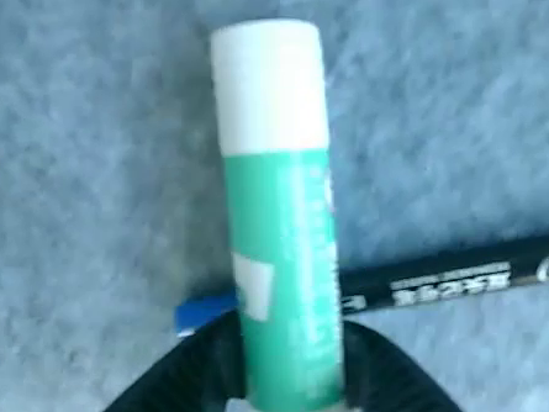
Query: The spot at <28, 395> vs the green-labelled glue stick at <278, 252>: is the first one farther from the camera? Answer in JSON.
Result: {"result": true}
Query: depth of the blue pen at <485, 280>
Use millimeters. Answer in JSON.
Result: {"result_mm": 115}
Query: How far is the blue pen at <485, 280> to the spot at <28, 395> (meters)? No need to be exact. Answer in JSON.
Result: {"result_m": 0.11}
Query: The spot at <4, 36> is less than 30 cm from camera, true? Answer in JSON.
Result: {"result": true}
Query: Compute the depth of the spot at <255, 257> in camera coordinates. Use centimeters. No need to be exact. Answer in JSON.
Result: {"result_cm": 10}
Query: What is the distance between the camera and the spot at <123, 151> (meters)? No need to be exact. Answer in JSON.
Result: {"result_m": 0.12}
